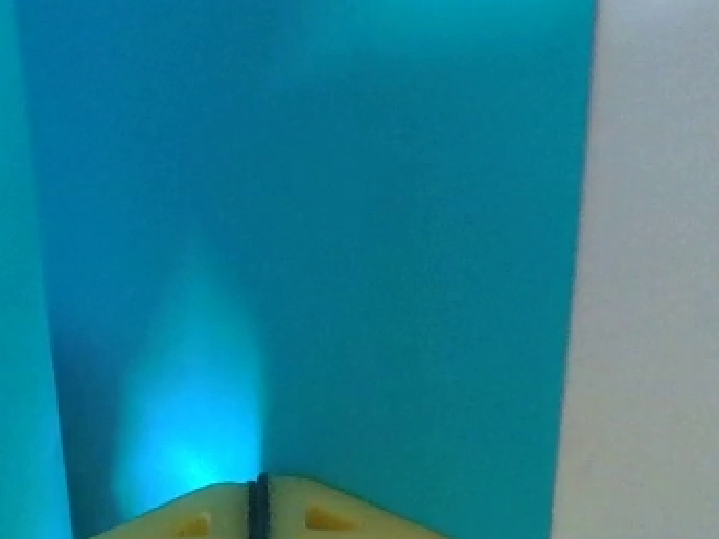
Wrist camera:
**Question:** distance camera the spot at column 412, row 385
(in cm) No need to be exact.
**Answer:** Measured from the camera, the spot at column 412, row 385 is 8 centimeters away.

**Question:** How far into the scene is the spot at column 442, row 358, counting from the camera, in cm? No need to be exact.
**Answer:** Seen from the camera, the spot at column 442, row 358 lies at a depth of 7 centimeters.

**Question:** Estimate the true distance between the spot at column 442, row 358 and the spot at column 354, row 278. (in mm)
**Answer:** As the crow flies, the spot at column 442, row 358 to the spot at column 354, row 278 is 11 millimeters.

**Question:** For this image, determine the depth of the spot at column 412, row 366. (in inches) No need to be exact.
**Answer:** The spot at column 412, row 366 has a depth from the camera of 3 inches.

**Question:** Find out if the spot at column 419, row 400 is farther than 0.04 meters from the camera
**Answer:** yes

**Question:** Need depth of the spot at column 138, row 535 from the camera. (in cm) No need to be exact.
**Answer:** The camera is separated from the spot at column 138, row 535 by 8 centimeters.

